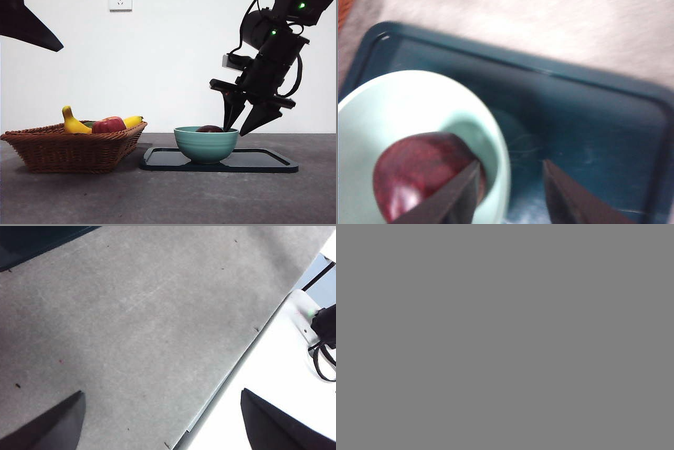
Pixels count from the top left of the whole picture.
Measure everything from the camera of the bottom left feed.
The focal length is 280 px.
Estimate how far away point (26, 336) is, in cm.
27.8
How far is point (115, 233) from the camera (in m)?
0.373
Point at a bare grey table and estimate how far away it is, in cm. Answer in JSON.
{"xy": [147, 317], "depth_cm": 34.5}
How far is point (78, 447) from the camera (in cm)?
26.2
